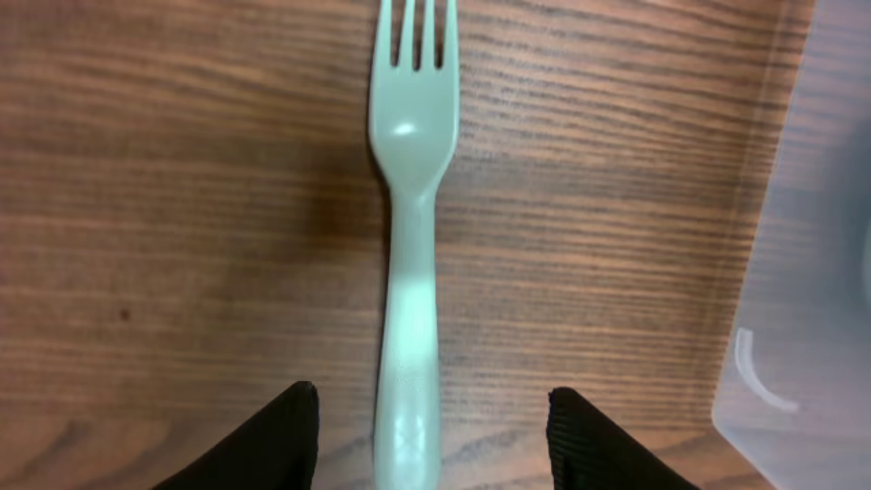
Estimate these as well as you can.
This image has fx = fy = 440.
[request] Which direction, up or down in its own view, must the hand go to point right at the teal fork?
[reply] up
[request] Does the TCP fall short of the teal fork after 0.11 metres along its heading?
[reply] nope
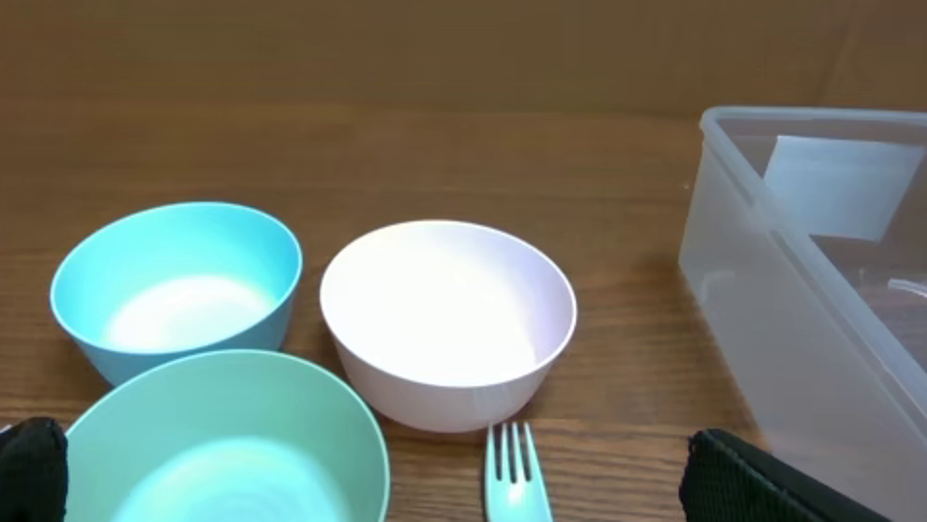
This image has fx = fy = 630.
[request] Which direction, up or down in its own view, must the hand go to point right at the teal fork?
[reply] down
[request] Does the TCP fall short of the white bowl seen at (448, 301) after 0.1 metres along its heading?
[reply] yep
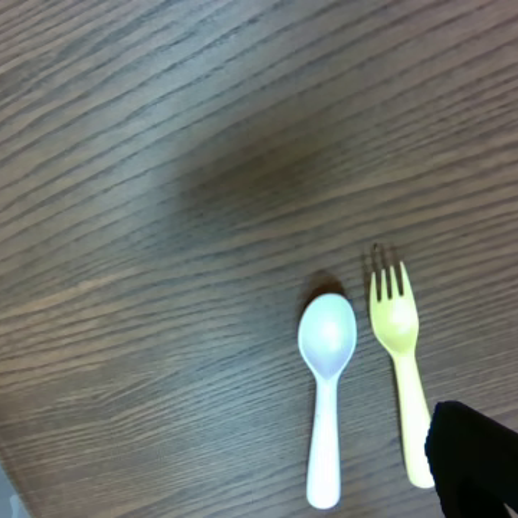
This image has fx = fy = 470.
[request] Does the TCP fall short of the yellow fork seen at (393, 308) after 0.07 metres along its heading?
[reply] yep
